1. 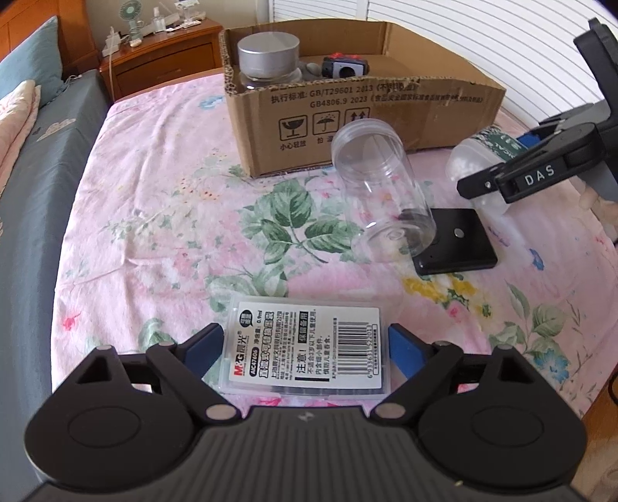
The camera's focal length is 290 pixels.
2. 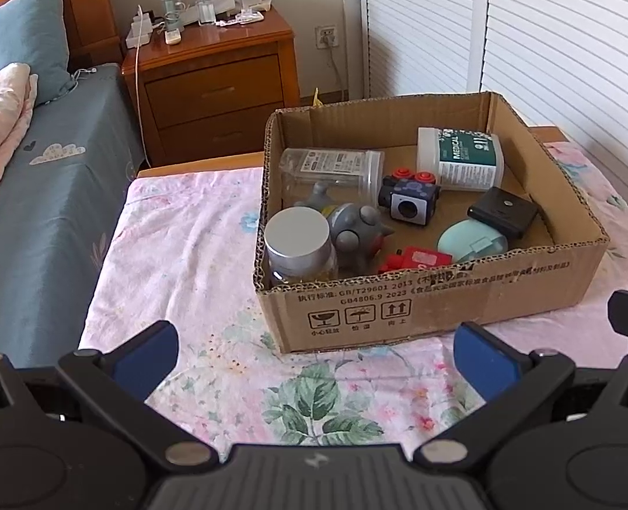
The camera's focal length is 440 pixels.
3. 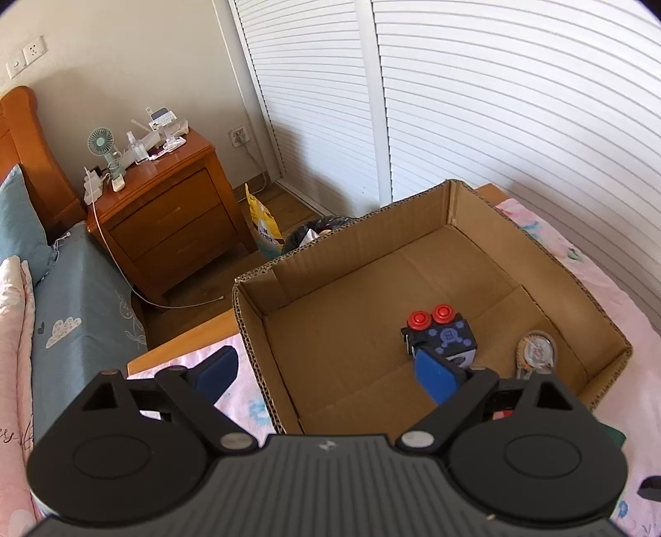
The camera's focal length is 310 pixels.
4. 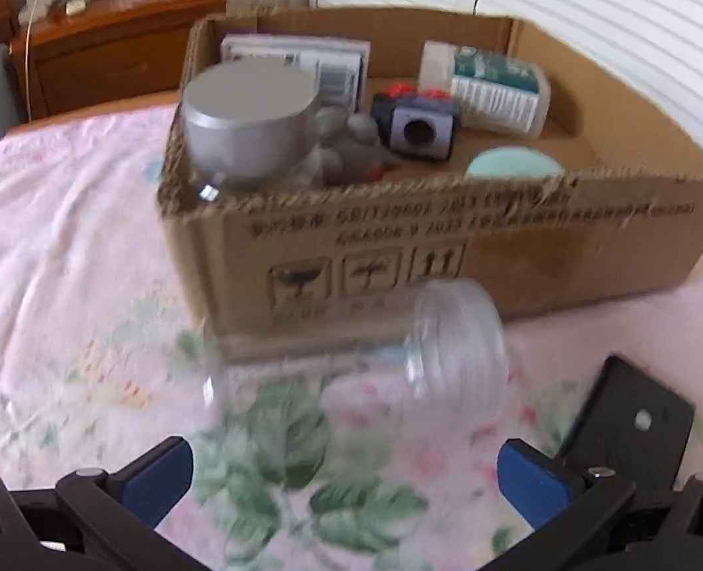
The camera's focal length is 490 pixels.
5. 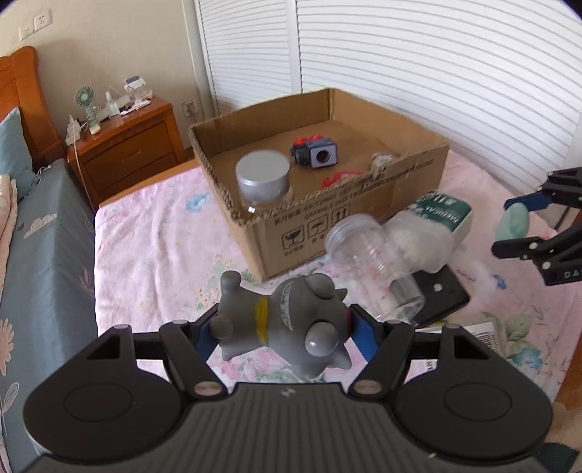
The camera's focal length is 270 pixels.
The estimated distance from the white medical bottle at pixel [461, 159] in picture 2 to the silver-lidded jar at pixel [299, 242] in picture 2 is 0.202 m.
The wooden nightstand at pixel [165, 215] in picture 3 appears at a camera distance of 0.872 m.
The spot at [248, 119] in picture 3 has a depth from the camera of 1.223 m.
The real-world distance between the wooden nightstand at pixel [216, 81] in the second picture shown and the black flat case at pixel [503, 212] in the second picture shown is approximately 0.970 m.
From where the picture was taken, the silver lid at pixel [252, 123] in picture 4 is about 0.125 m away.
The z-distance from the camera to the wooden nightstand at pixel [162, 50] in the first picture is 0.724 m.
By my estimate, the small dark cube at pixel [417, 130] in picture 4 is 0.258 m from the camera.
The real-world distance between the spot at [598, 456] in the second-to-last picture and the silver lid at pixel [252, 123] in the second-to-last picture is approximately 0.163 m.
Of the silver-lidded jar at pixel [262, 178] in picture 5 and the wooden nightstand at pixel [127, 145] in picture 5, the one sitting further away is the wooden nightstand.
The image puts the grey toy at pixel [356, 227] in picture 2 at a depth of 0.331 m.
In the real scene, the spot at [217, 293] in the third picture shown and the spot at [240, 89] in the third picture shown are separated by 0.866 m, point to point.
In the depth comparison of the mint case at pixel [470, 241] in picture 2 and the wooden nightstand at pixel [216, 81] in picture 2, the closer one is the mint case.
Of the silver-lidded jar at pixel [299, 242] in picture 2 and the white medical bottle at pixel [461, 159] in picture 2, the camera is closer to the silver-lidded jar.
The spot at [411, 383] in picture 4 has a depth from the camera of 0.188 m.
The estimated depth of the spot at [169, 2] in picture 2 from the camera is 1.085 m.
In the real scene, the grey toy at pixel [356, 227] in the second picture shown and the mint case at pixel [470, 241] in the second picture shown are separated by 0.092 m, point to point.
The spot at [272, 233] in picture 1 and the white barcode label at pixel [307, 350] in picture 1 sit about 0.084 m from each other.
